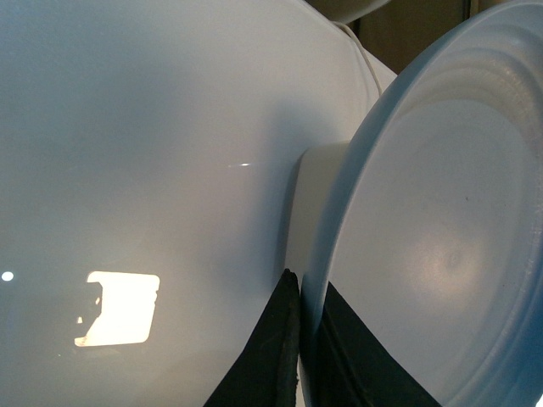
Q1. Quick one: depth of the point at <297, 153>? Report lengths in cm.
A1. Estimated at 52.1cm.

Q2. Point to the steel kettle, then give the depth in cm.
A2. I can't answer that: there isn't a steel kettle in the photo.

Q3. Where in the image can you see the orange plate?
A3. No orange plate in view, so I can't say.

